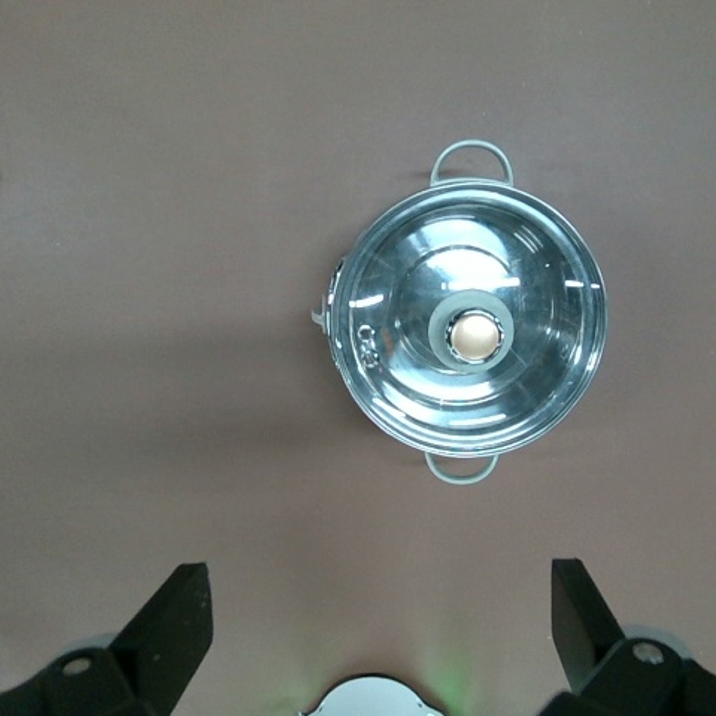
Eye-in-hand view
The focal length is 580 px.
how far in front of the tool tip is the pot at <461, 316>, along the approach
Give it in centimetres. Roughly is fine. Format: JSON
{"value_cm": 31}
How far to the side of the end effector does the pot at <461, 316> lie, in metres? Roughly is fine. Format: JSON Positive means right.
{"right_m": 0.05}
